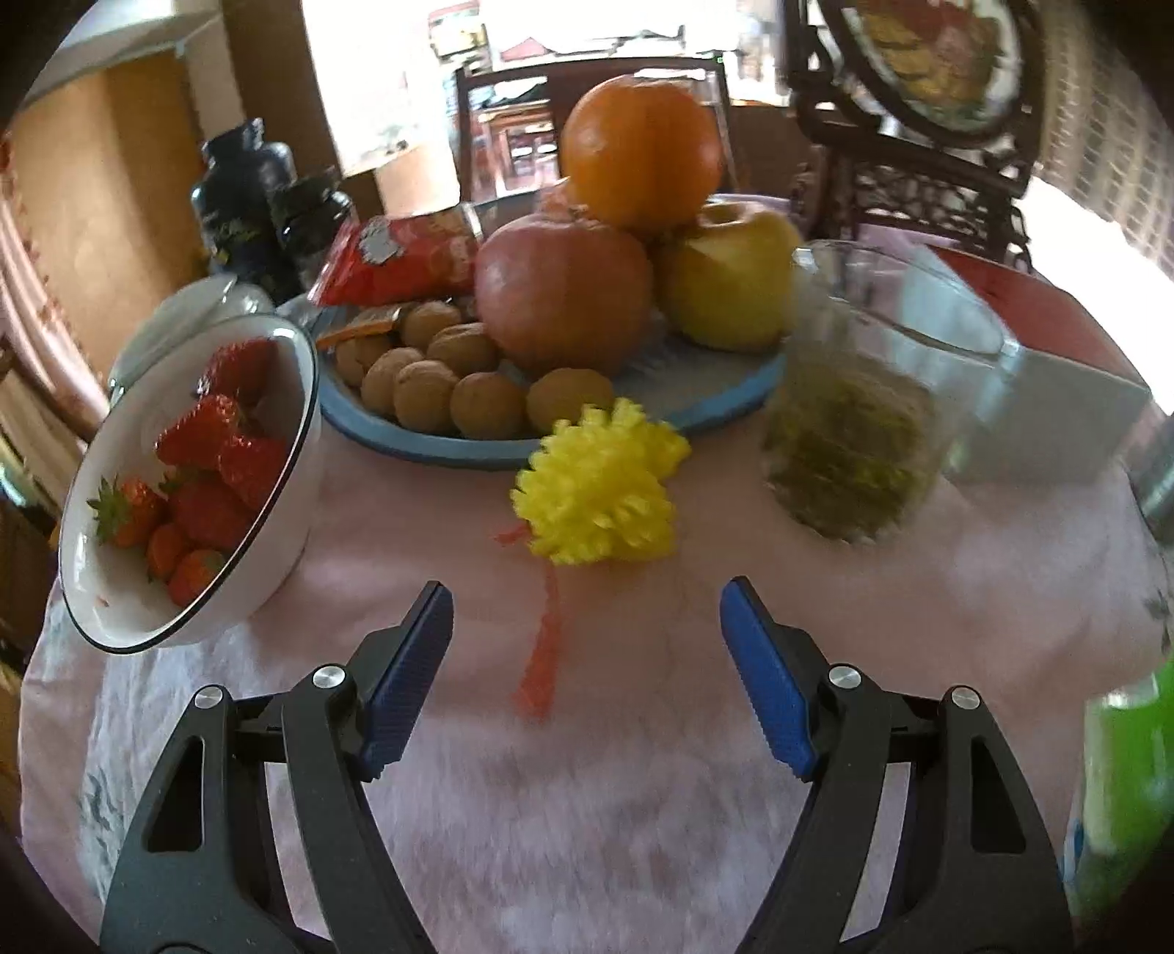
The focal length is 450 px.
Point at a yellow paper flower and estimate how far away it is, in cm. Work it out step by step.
Location: (602, 485)
Edges: (521, 470), (667, 494)
Size in the image = √((667 - 521)² + (494 - 470)²) = 148 px
Physical size ≈ 3.6 cm
Distance = focal length · physical size / size in the image = 450 · 3.6 / 148 = 10.9 cm
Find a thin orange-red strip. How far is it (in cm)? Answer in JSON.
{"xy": [544, 646], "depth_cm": 12.8}
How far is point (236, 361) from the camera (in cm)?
14.2
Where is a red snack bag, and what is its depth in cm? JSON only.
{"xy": [397, 261], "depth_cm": 22.4}
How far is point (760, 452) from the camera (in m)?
0.168
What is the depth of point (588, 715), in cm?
11.3
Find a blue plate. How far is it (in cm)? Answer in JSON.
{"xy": [412, 441], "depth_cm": 16.4}
